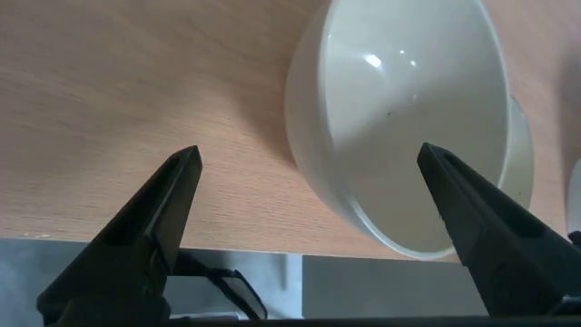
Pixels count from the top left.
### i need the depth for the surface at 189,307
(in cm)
67.6 centimeters, roughly.

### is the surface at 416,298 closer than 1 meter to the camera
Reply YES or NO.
YES.

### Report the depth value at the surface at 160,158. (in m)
Somewhere near 0.114 meters.

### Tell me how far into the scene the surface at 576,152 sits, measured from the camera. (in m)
The surface at 576,152 sits about 0.412 meters away.

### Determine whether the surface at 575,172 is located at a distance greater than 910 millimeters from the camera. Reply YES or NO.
NO.

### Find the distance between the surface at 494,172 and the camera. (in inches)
It's 6.4 inches away.

